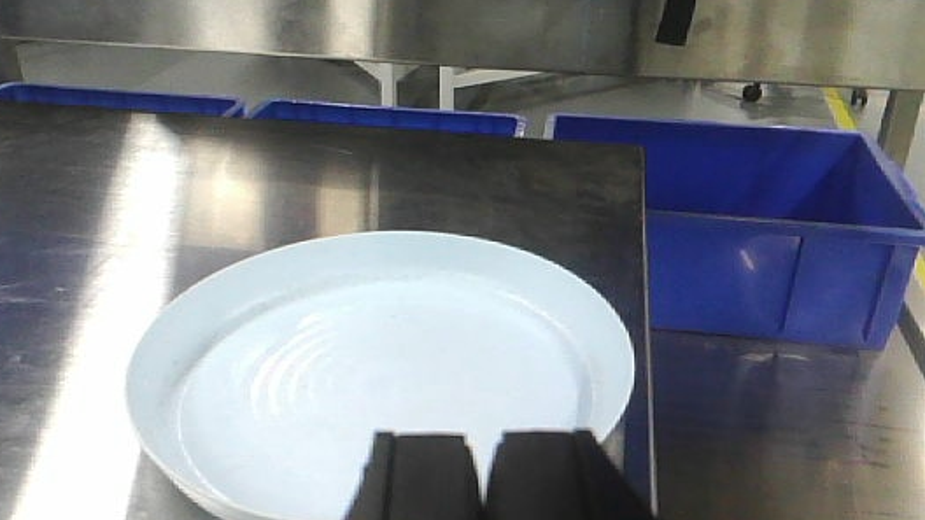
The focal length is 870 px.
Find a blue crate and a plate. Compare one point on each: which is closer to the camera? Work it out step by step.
Blue crate: at (787, 233), depth ≈ 103.8 cm
Plate: at (321, 344), depth ≈ 36.0 cm
Compare the depths: 36.0 < 103.8
Closer to the camera: plate
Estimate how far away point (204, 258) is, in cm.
43.1
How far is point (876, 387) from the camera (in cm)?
101.7
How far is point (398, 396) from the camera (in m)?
0.331
